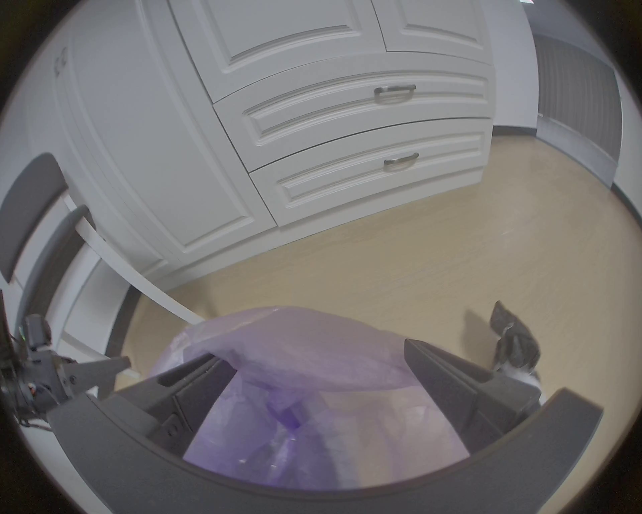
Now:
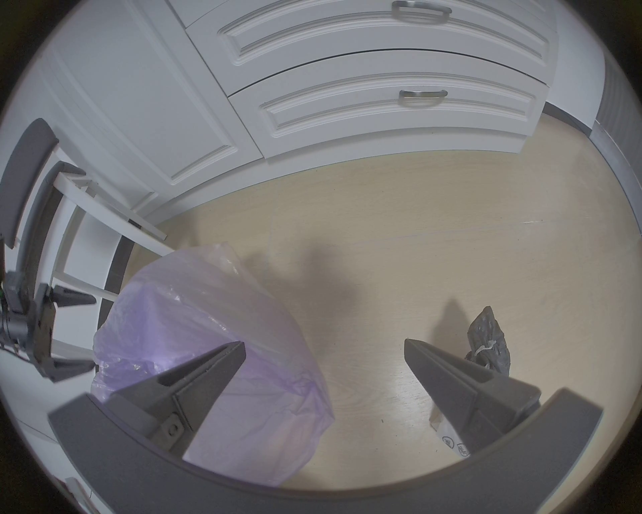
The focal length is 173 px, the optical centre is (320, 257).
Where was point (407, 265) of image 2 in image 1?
[423, 294]
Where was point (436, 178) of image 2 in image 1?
[423, 221]
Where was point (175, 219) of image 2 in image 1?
[183, 287]
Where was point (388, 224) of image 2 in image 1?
[397, 266]
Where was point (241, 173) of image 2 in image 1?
[255, 241]
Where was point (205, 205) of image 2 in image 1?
[217, 273]
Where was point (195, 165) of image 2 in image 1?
[212, 234]
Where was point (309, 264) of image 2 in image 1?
[339, 313]
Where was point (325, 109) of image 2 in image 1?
[329, 182]
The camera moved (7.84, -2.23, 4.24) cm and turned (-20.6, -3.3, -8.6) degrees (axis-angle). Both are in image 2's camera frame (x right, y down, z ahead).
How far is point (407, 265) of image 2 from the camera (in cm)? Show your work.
Match in image 1: (423, 294)
Lens distortion: too large to triangulate
Depth ≈ 29.2 cm
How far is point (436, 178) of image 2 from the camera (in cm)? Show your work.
Match in image 1: (423, 221)
Lens distortion: too large to triangulate
Depth ≈ 34.8 cm
